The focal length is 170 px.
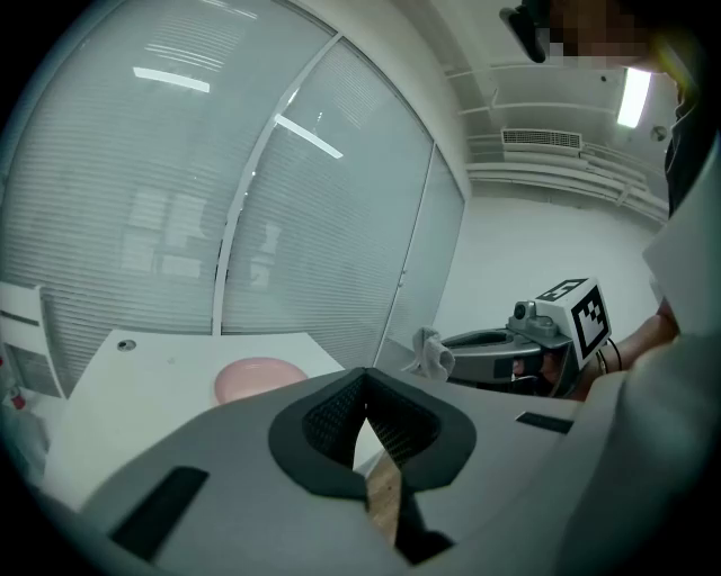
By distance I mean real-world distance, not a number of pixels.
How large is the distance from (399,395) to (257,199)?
2.237ft

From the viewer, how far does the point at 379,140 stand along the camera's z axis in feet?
2.509

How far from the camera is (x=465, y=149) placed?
5.170 feet

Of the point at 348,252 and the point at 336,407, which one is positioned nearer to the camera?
the point at 336,407

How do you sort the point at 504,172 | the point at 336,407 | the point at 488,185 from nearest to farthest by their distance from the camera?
the point at 336,407 < the point at 504,172 < the point at 488,185

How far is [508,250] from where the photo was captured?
1636 millimetres

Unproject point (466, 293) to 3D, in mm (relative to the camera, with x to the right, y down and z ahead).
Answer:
(1254, 73, 1849)

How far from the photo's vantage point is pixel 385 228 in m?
0.988

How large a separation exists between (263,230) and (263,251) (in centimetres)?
7.9

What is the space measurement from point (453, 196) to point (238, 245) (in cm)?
194.6

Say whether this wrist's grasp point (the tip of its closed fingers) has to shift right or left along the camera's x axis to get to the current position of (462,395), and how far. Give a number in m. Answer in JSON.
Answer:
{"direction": "right", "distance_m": 0.035}

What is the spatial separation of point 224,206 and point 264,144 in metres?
0.258

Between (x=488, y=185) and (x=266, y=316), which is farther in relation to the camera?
(x=488, y=185)

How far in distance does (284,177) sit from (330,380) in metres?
0.706

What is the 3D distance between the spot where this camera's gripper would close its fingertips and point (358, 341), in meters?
1.030

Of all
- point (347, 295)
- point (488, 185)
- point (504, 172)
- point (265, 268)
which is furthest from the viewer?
point (488, 185)

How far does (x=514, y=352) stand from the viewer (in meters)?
0.116

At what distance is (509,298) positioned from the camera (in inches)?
62.27

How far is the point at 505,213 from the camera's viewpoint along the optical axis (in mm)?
1681

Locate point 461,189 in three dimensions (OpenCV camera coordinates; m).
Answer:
(1.149, -1.132, 1.651)

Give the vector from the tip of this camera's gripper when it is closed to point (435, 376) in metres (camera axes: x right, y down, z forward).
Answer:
(0.054, 0.022, 0.018)

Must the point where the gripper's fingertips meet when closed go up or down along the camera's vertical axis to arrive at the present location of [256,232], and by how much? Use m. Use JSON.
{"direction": "up", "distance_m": 0.249}

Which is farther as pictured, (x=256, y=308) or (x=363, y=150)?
(x=363, y=150)

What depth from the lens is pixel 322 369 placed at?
539 millimetres

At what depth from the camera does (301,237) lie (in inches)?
26.02

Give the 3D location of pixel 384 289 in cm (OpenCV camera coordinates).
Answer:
(15.3, 1.8, 113.3)

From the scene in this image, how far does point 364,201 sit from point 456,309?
5.612 feet
